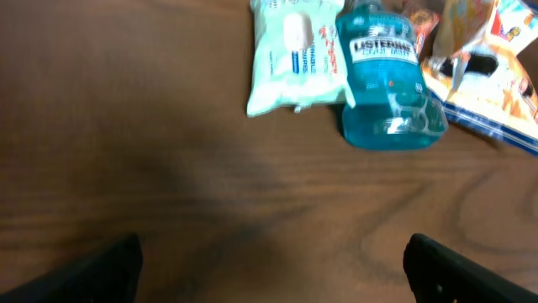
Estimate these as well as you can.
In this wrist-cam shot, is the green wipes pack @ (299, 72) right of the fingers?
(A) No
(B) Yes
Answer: B
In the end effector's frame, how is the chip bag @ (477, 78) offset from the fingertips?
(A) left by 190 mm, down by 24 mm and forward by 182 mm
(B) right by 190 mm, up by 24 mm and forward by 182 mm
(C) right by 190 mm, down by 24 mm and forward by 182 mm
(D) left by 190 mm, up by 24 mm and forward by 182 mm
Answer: B
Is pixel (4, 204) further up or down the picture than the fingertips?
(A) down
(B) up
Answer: B
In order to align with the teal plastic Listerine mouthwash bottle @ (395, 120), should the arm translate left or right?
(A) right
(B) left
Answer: A
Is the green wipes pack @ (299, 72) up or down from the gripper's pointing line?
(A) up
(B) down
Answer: A
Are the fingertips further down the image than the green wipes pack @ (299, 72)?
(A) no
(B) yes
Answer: B
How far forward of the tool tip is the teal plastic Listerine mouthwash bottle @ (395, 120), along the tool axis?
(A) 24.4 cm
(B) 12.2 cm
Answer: B
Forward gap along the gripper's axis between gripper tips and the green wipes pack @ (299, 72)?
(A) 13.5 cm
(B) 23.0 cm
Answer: A
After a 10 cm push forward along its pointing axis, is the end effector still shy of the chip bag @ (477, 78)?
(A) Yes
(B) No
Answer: A
